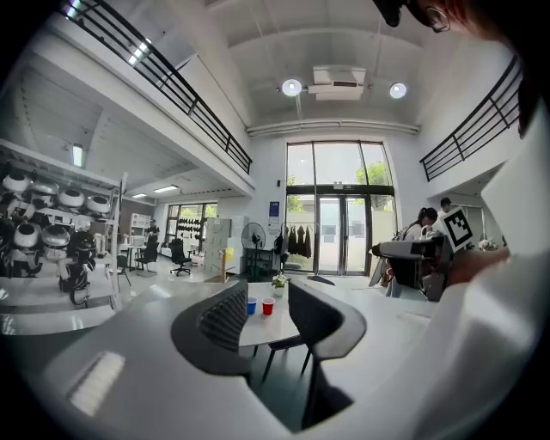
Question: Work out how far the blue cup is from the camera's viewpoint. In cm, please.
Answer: about 59 centimeters

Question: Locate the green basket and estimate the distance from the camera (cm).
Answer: green basket not visible

